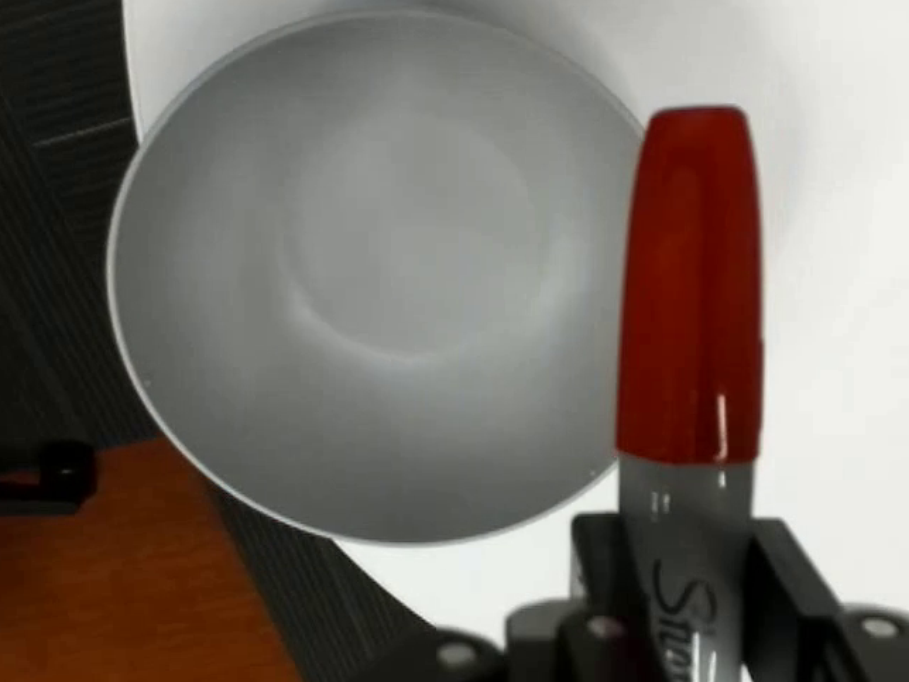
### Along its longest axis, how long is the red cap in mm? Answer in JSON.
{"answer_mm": 51}

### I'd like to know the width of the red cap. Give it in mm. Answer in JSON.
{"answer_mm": 20}

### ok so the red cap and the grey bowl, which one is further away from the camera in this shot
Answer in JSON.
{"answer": "grey bowl"}

